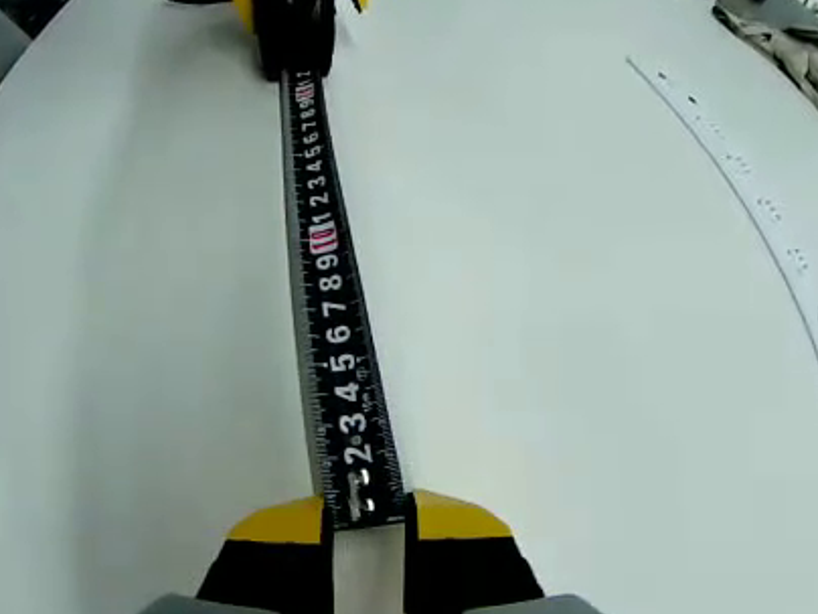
check: width of the tape measure seen at (345, 402) < 0.4 inches?
No.
Estimate the distance from the camera to the tape measure seen at (345, 402). (Unit: inches) Leave out the unit.
5
